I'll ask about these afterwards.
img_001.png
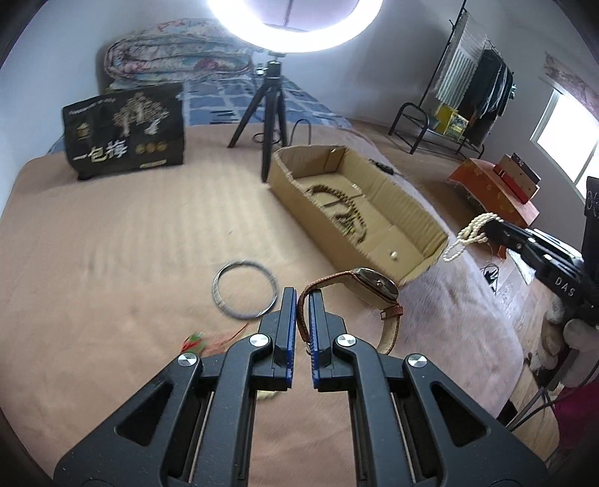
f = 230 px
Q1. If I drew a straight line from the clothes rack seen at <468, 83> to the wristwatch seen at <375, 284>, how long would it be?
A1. 2404 mm

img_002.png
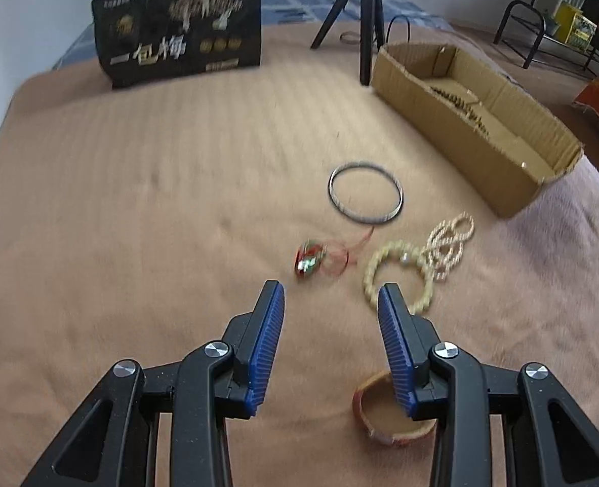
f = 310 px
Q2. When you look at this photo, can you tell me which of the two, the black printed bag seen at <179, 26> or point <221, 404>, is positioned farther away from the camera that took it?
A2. the black printed bag seen at <179, 26>

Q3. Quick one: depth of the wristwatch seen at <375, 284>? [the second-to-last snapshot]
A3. 117 mm

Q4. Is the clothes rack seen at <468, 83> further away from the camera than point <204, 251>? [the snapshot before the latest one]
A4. yes

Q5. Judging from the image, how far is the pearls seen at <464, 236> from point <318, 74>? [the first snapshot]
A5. 1749 mm

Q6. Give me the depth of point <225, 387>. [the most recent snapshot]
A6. 73 mm

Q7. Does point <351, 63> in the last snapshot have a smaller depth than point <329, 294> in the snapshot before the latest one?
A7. no

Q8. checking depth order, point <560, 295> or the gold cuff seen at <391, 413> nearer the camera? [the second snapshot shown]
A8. the gold cuff seen at <391, 413>

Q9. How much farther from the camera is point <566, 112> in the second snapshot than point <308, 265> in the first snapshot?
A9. 768 mm

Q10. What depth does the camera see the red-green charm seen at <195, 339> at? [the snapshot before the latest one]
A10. 189 mm

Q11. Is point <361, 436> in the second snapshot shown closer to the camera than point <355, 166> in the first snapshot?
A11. yes

